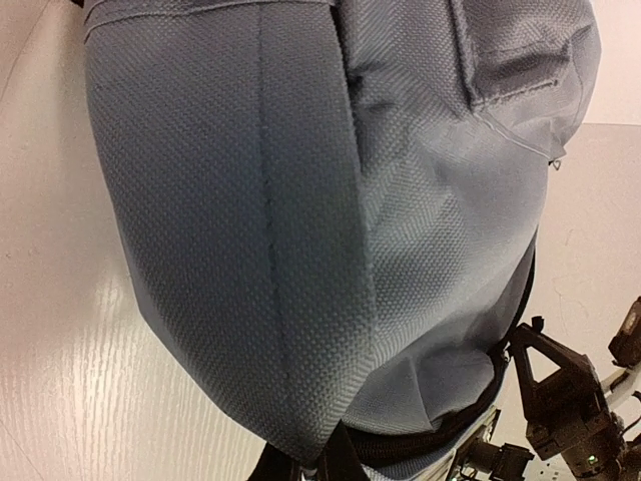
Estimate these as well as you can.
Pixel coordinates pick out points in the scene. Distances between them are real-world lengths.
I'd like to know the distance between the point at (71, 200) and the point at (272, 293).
The 3D distance between the point at (71, 200) and the point at (272, 293) comes to 3.9 in.

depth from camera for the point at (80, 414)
The distance from the camera to the point at (80, 414) is 4.4 in.

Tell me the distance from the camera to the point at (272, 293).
Relative to the camera, the point at (272, 293) sits at a depth of 2.6 in.

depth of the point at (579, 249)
Seen from the camera, the point at (579, 249) lies at a depth of 25.2 in.

